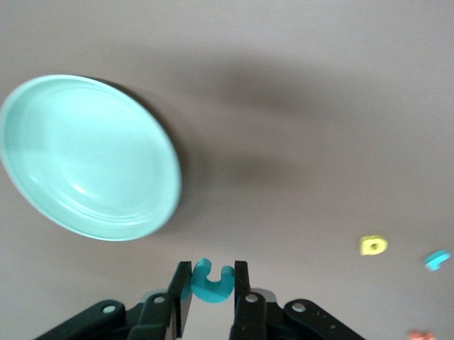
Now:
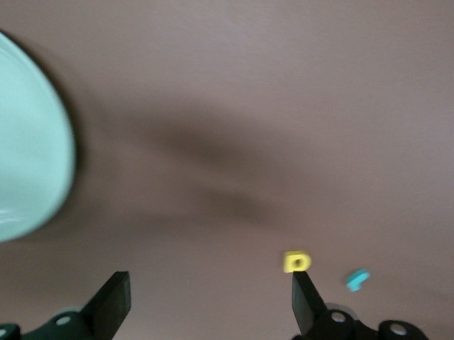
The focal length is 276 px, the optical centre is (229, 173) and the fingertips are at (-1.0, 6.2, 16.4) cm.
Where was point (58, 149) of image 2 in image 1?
[167, 162]
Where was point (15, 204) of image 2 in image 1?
[142, 209]
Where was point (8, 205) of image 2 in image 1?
[137, 211]
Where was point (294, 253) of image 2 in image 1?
[370, 238]
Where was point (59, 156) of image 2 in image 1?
[169, 168]
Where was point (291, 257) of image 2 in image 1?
[367, 242]
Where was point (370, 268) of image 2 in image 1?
[449, 249]
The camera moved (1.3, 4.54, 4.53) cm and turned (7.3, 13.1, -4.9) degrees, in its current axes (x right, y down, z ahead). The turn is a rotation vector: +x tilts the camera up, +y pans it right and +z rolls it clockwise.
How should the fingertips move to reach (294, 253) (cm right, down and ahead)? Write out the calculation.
Match in image 1: (370, 238)
Lens distortion: small
Corrected for the turn = (370, 238) rotated by (-7.3, -13.1, 4.9) degrees = (294, 278)
Shift in y = 278 − 253 = 25 px
Pixels from centre = 278 − 173 = 105 px
Depth = (focal length × move down − pixels from centre × move ahead) / shift = (276 × 4.54 − 105 × 4.53) / 25 = (1253.04 − 475.65) / 25 = 777.39 / 25 = 31.1 cm
Right of the camera ≈ 7.4 cm
Down from the camera ≈ 9.1 cm
From the fingertips = (right, down, depth) − fingertips = (7.4, 9.1, 31.1) − (-1.0, 6.2, 16.4) = (8.4, 2.9, 14.7) cm
Would closing now pinch that exact spot? no
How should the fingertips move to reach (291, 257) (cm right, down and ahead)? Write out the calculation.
Match in image 1: (367, 242)
Lens distortion: small
Corrected for the turn = (367, 242) rotated by (-7.3, -13.1, 4.9) degrees = (292, 282)
Shift in y = 282 − 257 = 25 px
Pixels from centre = 282 − 173 = 109 px
Depth = (focal length × move down − pixels from centre × move ahead) / shift = (276 × 4.54 − 109 × 4.53) / 25 = (1253.04 − 493.77) / 25 = 759.27 / 25 = 30.4 cm
Right of the camera = (x − centre x) × depth / focal length = (291 − 229) × 30.4 / 276 = 6.8 cm
Down from the camera = (y − centre y) × depth / focal length = (257 − 173) × 30.4 / 276 = 9.3 cm
From the fingertips = (right, down, depth) − fingertips = (6.8, 9.3, 30.4) − (-1.0, 6.2, 16.4) = (7.8, 3.1, 14.0) cm
Would closing now pinch that exact spot? no
